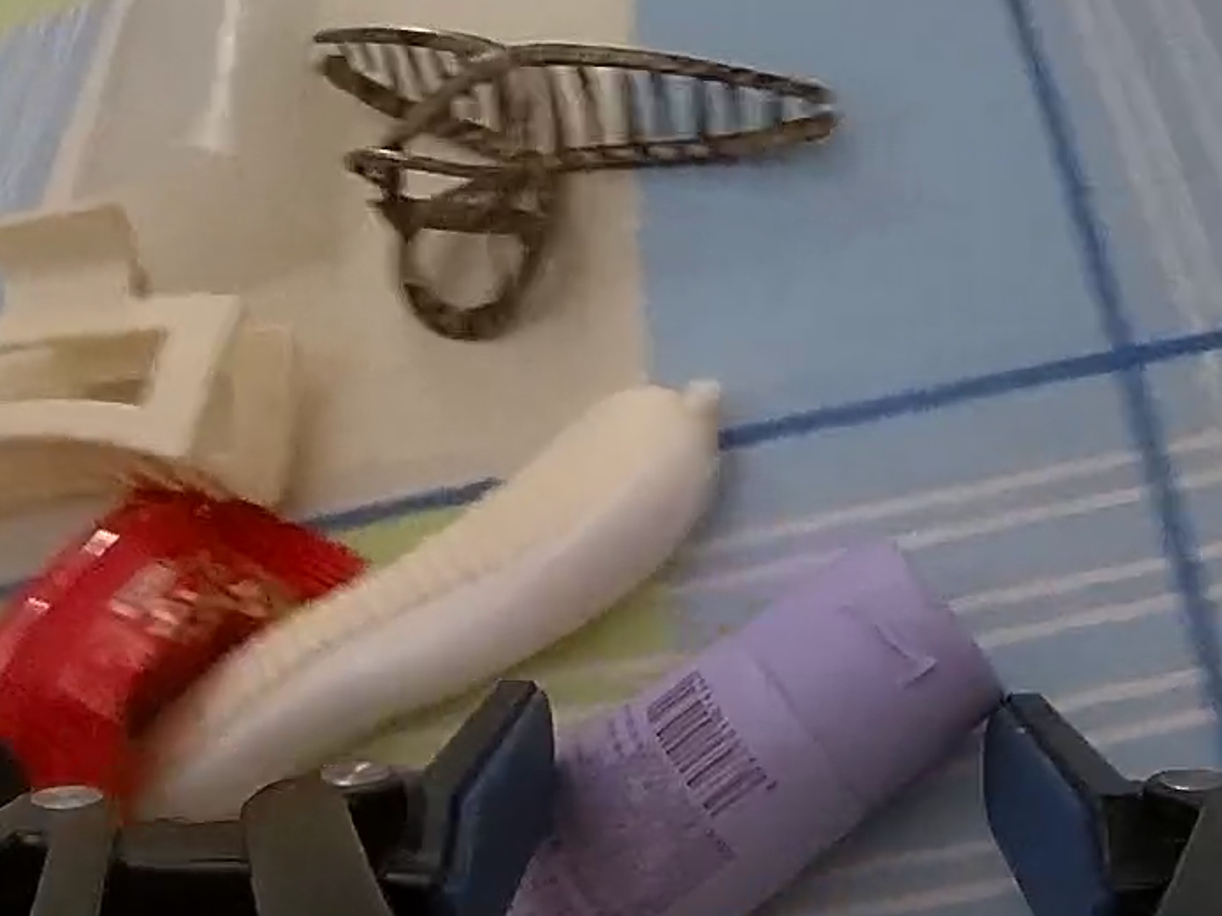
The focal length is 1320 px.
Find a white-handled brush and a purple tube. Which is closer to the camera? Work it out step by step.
White-handled brush: pixel (612, 494), depth ~ 19.5 cm
Purple tube: pixel (720, 781), depth ~ 14.1 cm
Comparison: 14.1 < 19.5
Closer to the camera: purple tube
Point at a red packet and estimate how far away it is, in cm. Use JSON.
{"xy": [162, 582], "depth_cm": 19.3}
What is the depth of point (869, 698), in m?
0.144
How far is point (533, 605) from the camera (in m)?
0.191
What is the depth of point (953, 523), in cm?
19.6
